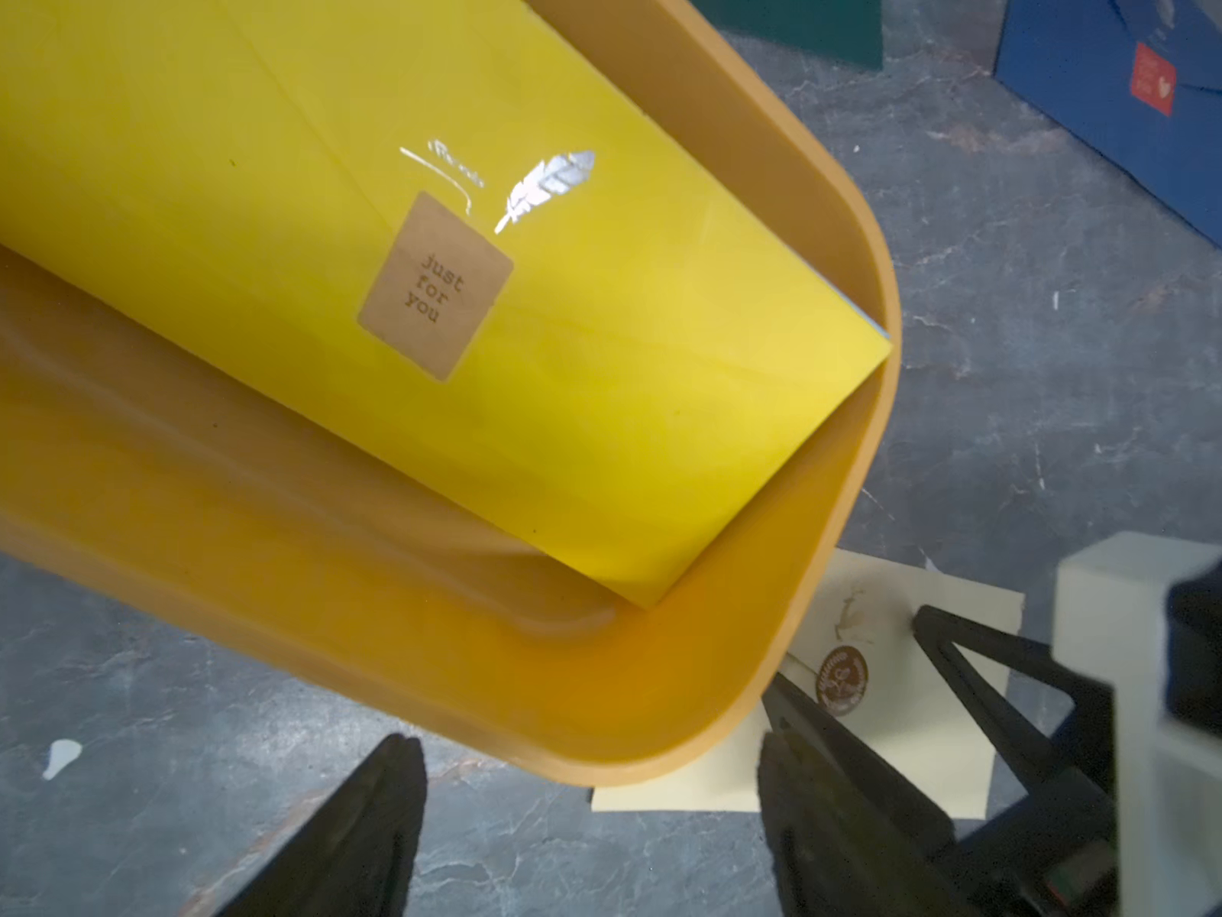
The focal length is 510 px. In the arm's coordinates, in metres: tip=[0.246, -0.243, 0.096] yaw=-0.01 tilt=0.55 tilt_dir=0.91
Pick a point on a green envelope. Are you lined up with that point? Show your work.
Green envelope: at (820, 33)
Going straight down, the gripper lands at: (499, 606)
Error right in the picture ≈ 0.134 m
Error up in the picture ≈ 0.210 m
Picture right, in the arm's axes = (cos(yaw), sin(yaw)) = (cos(-0.01), sin(-0.01)) = (1.000, -0.010)
Picture up, in the arm's axes = (-sin(yaw), cos(yaw)) = (0.010, 1.000)
Move = error right · picture right + error up · picture up = 0.134 · (1.000, -0.010) + 0.210 · (0.010, 1.000) = (0.136, 0.209) m
Target = tip + move = (0.246, -0.243) + (0.136, 0.209) = (0.382, -0.034) m
Distance to move = √(0.136² + 0.209²) = 0.249 m
Lined up (within 0.02 m)? 0.249 ≥ 0.02, so no
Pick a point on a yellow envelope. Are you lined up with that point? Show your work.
Yellow envelope: at (367, 196)
Going straight down, the gripper lands at: (499, 606)
Error right in the picture ≈ -0.037 m
Error up in the picture ≈ 0.107 m
Picture right, in the arm's axes = (cos(yaw), sin(yaw)) = (cos(-0.01), sin(-0.01)) = (1.000, -0.010)
Picture up, in the arm's axes = (-sin(yaw), cos(yaw)) = (0.010, 1.000)
Move = error right · picture right + error up · picture up = -0.037 · (1.000, -0.010) + 0.107 · (0.010, 1.000) = (-0.036, 0.107) m
Target = tip + move = (0.246, -0.243) + (-0.036, 0.107) = (0.210, -0.136) m
Distance to move = √((-0.036)² + 0.107²) = 0.113 m
Lined up (within 0.02 m)? 0.113 ≥ 0.02, so no
